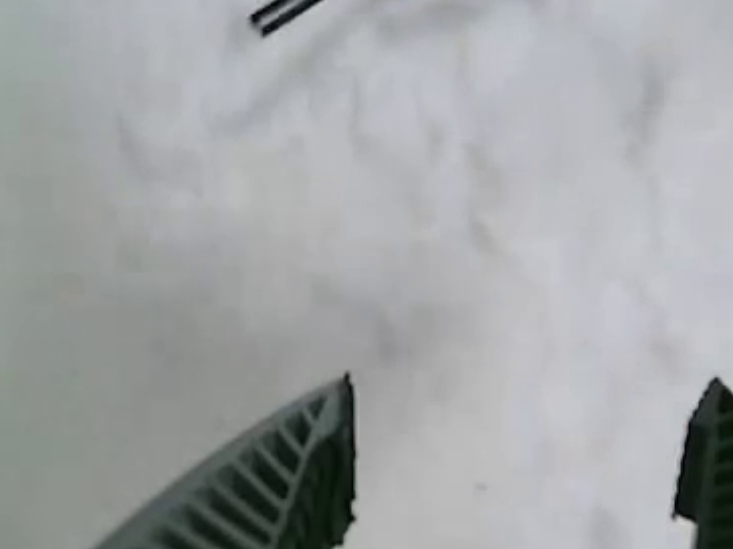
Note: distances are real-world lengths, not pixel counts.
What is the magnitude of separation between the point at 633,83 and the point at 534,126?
0.069 ft

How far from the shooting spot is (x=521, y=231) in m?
0.183

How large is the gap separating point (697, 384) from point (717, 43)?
6.6 centimetres

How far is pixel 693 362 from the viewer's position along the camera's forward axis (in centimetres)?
17.3

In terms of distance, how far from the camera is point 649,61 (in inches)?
6.97

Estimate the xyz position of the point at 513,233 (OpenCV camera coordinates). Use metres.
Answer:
(0.030, -0.008, 0.183)

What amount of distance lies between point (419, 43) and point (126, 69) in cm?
6.8

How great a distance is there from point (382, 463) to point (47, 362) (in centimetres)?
8.1

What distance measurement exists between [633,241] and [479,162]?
0.035 m

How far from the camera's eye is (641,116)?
177 mm

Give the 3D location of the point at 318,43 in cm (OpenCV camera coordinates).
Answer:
(-1.0, -5.0, 19.6)

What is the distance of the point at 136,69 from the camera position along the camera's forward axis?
0.208 m

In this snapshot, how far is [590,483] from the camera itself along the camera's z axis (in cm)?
17.8

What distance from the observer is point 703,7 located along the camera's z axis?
17.5 cm

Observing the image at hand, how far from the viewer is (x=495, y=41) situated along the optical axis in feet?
0.609

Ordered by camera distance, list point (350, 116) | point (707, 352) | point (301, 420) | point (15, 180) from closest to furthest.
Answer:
point (301, 420) < point (707, 352) < point (350, 116) < point (15, 180)

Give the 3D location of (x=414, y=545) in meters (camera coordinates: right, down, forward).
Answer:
(0.010, 0.055, 0.187)

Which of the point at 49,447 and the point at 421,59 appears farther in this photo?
the point at 49,447

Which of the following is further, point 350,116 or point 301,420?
point 350,116

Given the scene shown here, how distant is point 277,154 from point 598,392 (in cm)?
8.4

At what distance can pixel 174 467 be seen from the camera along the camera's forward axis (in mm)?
202

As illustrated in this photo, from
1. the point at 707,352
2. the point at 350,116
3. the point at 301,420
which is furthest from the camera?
the point at 350,116

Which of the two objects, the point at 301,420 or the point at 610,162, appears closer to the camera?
the point at 301,420
